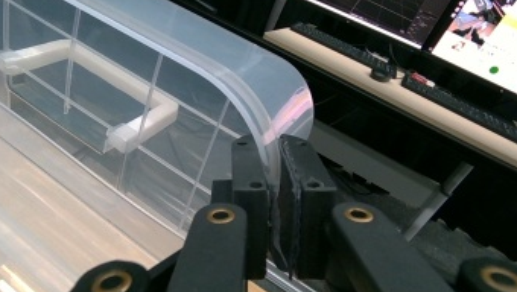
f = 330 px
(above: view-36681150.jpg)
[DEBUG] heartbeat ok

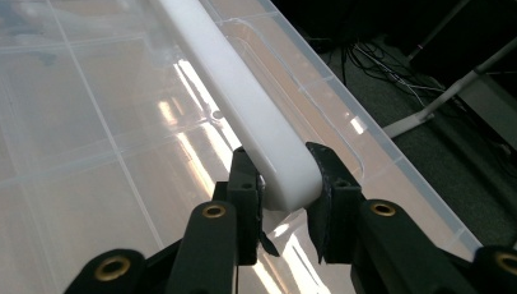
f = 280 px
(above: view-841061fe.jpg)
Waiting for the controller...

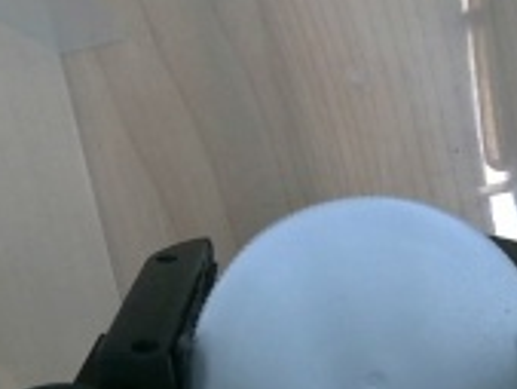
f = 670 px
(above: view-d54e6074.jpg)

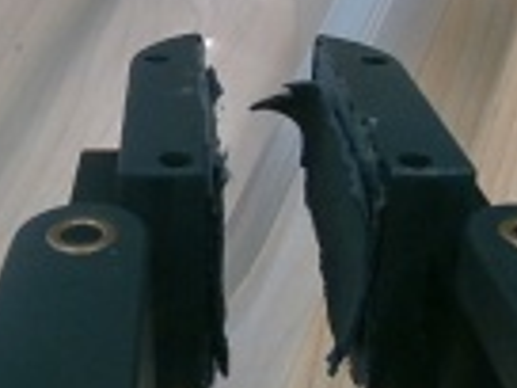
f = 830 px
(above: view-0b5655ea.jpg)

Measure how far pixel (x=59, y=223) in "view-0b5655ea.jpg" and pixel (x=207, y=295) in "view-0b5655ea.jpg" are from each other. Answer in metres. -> about 0.02 meters
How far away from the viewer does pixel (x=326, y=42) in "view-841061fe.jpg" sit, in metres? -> about 1.58 meters
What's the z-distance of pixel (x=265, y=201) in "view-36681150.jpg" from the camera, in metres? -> about 0.08 meters
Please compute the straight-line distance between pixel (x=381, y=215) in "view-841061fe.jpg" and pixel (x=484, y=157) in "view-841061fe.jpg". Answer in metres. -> about 1.98 meters
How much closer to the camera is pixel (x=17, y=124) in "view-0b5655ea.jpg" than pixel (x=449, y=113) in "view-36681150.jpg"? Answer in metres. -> 0.87 meters
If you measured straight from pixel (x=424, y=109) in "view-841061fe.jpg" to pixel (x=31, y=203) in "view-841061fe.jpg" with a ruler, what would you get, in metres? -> about 1.70 meters
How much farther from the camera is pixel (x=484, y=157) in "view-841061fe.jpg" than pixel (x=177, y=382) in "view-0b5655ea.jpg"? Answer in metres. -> 1.50 meters
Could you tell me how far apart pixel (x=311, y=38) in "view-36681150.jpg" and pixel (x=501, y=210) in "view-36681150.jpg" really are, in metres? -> about 1.45 meters
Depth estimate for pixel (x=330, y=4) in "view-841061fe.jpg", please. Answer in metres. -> about 1.42 meters
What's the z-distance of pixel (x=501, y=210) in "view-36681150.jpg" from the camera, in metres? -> about 1.85 meters
